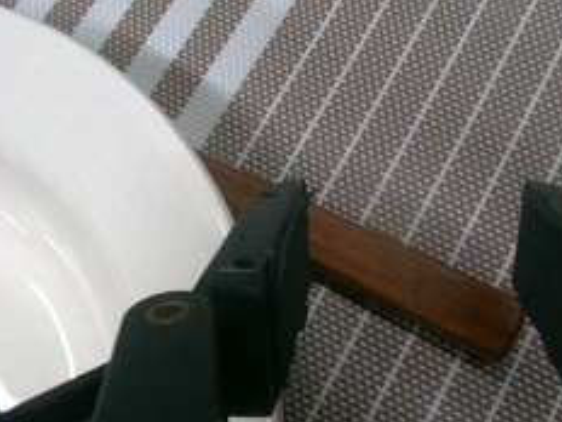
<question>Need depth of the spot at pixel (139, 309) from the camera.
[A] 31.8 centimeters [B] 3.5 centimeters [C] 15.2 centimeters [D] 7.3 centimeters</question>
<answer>D</answer>
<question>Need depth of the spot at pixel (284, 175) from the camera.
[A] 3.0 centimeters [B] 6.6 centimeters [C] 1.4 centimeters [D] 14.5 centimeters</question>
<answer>D</answer>
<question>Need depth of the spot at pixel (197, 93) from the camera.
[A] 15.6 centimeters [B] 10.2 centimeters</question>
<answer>A</answer>
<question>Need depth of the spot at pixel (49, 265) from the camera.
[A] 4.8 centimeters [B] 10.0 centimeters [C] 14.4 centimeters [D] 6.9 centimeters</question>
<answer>C</answer>
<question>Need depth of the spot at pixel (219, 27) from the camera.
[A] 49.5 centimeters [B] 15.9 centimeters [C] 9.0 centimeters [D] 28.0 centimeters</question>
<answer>B</answer>
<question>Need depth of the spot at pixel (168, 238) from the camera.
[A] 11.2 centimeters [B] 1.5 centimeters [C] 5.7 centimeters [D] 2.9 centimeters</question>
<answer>A</answer>
